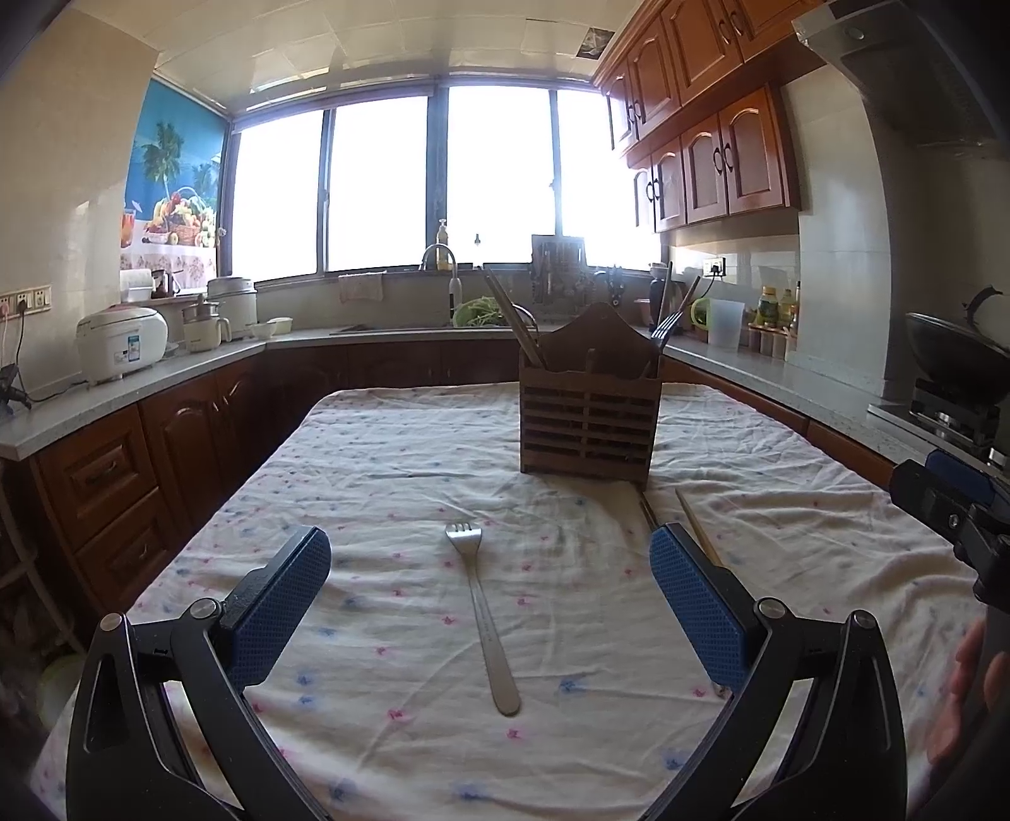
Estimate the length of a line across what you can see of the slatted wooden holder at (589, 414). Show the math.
Real span ≈ 18.6 cm
Edges: (582, 311), (591, 477)
Span in pixels = √((591 − 582)² + (477 − 311)²) = 166 px
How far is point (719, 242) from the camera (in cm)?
147.3
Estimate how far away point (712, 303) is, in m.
1.054
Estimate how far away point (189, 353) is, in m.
1.159
